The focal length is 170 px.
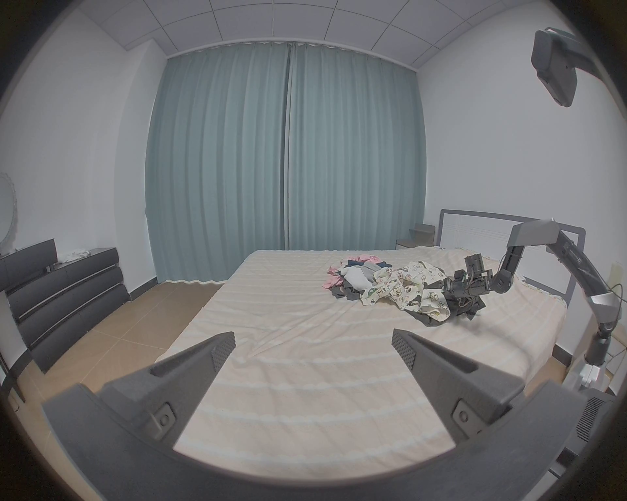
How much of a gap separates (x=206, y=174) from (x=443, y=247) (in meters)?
2.64

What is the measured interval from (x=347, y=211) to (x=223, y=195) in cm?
130.6

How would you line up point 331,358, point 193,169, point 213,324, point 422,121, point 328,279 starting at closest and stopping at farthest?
point 331,358 < point 213,324 < point 328,279 < point 193,169 < point 422,121

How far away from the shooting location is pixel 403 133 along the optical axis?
1.64 meters

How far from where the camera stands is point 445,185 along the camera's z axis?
150.7 cm

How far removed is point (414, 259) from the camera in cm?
126.4

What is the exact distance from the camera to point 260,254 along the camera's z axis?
4.500 feet

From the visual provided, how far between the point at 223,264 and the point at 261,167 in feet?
3.63

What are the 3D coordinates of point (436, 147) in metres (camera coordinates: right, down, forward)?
(1.470, -1.218, 1.529)

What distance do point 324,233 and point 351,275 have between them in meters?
1.09

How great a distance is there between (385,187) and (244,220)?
1.59 metres

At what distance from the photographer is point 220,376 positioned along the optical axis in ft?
0.98

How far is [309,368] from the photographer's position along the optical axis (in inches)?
13.98

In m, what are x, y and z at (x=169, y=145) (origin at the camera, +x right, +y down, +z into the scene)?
(-1.533, -1.126, 1.290)

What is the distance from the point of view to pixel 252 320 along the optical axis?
0.54 meters

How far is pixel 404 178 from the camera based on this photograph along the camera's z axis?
1.78 meters

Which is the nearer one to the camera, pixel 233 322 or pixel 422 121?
pixel 233 322

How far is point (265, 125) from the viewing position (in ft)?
4.70

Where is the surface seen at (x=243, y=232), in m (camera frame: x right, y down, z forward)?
(-0.713, -0.183, 1.680)

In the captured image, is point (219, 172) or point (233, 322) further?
point (219, 172)

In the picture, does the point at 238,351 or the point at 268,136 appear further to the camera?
the point at 268,136

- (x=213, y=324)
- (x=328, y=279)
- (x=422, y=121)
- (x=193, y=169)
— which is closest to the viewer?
(x=213, y=324)

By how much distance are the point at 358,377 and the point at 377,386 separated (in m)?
0.05
